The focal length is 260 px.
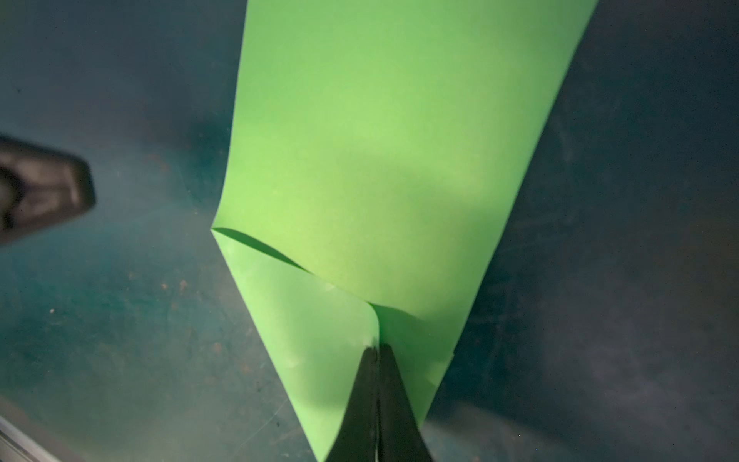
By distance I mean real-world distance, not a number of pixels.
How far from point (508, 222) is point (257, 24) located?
0.100m

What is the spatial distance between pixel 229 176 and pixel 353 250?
0.054m

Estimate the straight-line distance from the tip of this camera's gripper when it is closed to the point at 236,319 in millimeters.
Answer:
59

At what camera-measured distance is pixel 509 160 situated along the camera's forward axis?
0.073 meters

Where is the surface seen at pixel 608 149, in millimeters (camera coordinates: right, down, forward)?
(63, -16, 68)

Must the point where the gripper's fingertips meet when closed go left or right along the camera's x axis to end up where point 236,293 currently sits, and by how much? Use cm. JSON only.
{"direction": "left", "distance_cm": 5.5}

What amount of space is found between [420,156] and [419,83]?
0.063ft

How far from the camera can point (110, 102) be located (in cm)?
10.9

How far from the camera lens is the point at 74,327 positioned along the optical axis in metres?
0.140

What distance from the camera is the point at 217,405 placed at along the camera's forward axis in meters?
0.121

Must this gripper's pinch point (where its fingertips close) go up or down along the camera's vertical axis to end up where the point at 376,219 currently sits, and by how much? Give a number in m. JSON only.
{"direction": "up", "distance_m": 0.049}

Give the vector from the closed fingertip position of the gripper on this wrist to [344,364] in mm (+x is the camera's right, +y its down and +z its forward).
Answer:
(-9, 1, 1)

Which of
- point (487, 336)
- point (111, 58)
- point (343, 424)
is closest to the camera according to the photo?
point (343, 424)

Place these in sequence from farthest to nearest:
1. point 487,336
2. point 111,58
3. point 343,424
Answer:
point 111,58, point 487,336, point 343,424

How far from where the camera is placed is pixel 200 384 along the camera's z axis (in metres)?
0.122

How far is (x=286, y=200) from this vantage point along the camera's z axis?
92 mm

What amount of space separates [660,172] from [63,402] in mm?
296

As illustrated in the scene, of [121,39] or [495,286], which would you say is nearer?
[495,286]

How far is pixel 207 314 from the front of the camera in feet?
0.373

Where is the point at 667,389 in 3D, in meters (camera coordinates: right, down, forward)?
(0.084, 0.046, 0.074)

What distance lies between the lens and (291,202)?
0.300ft

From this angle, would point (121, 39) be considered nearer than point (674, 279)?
No

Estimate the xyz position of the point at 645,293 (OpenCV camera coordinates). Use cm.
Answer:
(7.5, 2.0, 7.1)

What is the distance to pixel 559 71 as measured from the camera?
0.223 feet

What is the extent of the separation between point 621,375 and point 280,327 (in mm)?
112

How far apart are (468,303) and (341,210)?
5.0 centimetres

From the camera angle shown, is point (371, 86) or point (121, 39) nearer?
point (371, 86)
